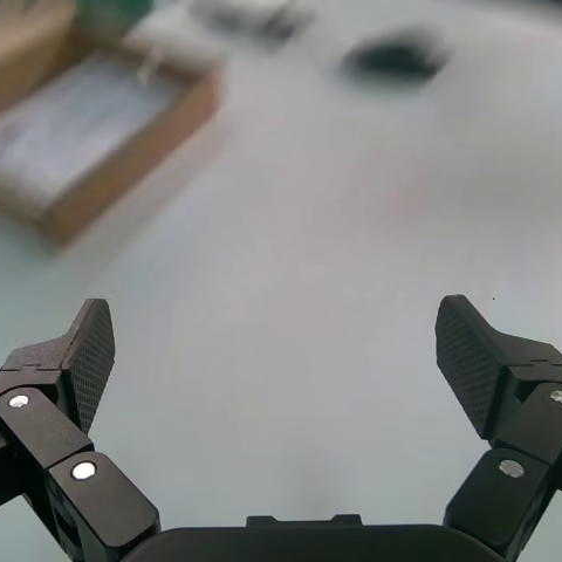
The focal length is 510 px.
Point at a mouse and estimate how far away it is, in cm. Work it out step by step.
Position in the image: (399, 55)
Edges: (345, 55), (443, 55)
Size in pixels = 443 − 345 = 98 px
Physical size ≈ 11.7 cm
Distance = focal length × physical size / size in pixels = 510 × 11.7 / 98 = 60.9 cm
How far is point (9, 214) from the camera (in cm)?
40.6
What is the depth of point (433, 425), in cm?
32.9
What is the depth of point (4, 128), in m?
0.476
